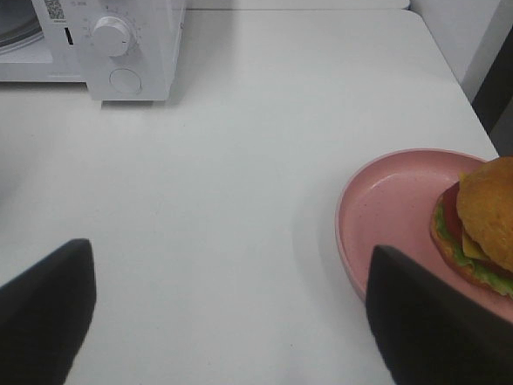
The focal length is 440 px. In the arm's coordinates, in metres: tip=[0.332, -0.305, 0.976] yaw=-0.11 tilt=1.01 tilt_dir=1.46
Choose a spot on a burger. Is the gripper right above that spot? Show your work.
Burger: pixel (485, 225)
Where the gripper would land: below the image
Error right in the image ≈ 0.191 m
Error up in the image ≈ 0.109 m
Image right, in the arm's axes = (cos(yaw), sin(yaw)) = (cos(-0.11), sin(-0.11)) = (0.994, -0.110)
Image up, in the arm's axes = (-sin(yaw), cos(yaw)) = (0.110, 0.994)
Move = error right · image right + error up · image up = 0.191 · (0.994, -0.110) + 0.109 · (0.110, 0.994) = (0.202, 0.087) m
Target = tip + move = (0.332, -0.305) + (0.202, 0.087) = (0.534, -0.218) m
Length of the move = √(0.202² + 0.087²) = 0.220 m
Lined up (within 0.02 m)? 0.220 ≥ 0.02, so no
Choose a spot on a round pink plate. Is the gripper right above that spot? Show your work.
Round pink plate: pixel (391, 209)
Where the gripper would land: below the image
Error right in the image ≈ 0.154 m
Error up in the image ≈ 0.161 m
Image right, in the arm's axes = (cos(yaw), sin(yaw)) = (cos(-0.11), sin(-0.11)) = (0.994, -0.110)
Image up, in the arm's axes = (-sin(yaw), cos(yaw)) = (0.110, 0.994)
Move = error right · image right + error up · image up = 0.154 · (0.994, -0.110) + 0.161 · (0.110, 0.994) = (0.171, 0.143) m
Target = tip + move = (0.332, -0.305) + (0.171, 0.143) = (0.503, -0.162) m
Length of the move = √(0.171² + 0.143²) = 0.223 m
Lined up (within 0.02 m)? 0.223 ≥ 0.02, so no
